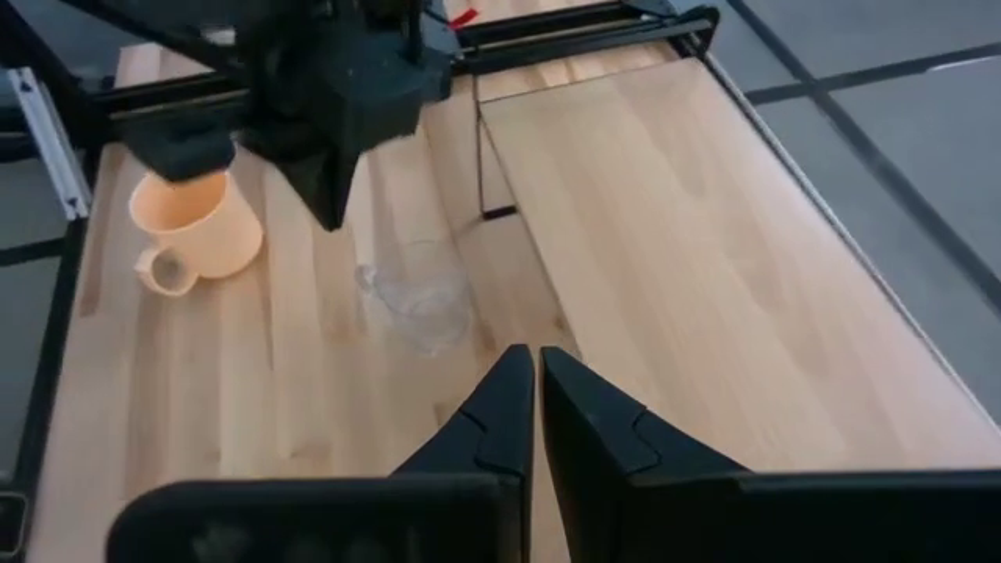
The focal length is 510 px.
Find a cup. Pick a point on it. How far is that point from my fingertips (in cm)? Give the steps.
Where the fingertips would meet: pixel (548, 367), depth ≈ 10.9 cm
Cup: pixel (193, 258), depth ≈ 45.6 cm
Forward = object depth - fingertip depth = 45.6 - 10.9 = 34.7 cm
Right of the fingertips ≈ -28.6 cm
Down from the fingertips ≈ -3.8 cm
Distance = √(forward² + right² + down²) = √(34.7² + (-28.6)² + (-3.8)²) = 45.1 cm
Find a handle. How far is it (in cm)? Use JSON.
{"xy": [147, 258], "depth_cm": 42.1}
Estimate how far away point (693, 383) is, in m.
0.287
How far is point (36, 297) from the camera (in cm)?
49.1
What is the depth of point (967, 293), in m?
1.438
